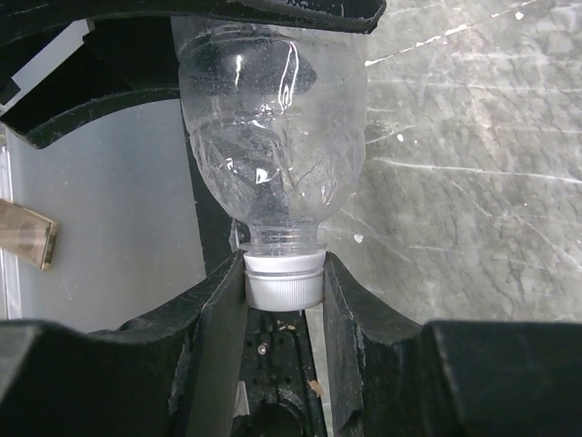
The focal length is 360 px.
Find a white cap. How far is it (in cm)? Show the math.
Location: (282, 282)
Opposite edges: (284, 256), (286, 311)
Apparent size = sqrt((286 - 284)**2 + (311 - 256)**2) = 55 px
Physical size ~ 1.9 cm
Distance = focal length * physical size / apparent size = 360 * 1.9 / 55 = 12.4 cm
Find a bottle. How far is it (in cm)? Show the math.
Location: (274, 95)
Opposite edges: (269, 25), (269, 310)
Apparent size = 310 - 25 = 285 px
Physical size ~ 9.3 cm
Distance = focal length * physical size / apparent size = 360 * 9.3 / 285 = 11.7 cm
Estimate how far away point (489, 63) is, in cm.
31.9
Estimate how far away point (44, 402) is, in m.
0.037
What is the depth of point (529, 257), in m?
0.300
